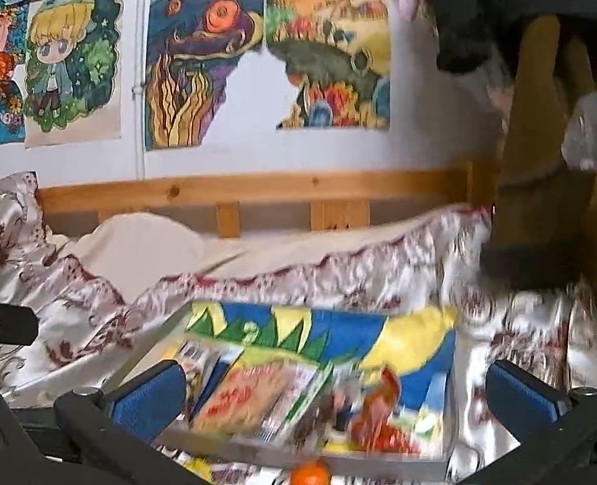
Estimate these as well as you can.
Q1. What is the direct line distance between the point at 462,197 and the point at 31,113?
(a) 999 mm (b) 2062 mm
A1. a

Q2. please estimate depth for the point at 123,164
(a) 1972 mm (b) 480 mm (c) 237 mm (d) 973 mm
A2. d

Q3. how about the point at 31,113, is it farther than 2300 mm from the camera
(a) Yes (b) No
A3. b

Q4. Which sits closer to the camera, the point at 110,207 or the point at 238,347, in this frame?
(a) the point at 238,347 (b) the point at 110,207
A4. a

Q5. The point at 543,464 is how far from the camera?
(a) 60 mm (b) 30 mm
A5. a

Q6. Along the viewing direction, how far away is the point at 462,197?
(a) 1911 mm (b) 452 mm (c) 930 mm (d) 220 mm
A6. c

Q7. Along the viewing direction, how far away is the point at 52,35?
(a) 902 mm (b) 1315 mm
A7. a

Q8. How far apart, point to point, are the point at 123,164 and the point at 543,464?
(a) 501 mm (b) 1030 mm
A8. b

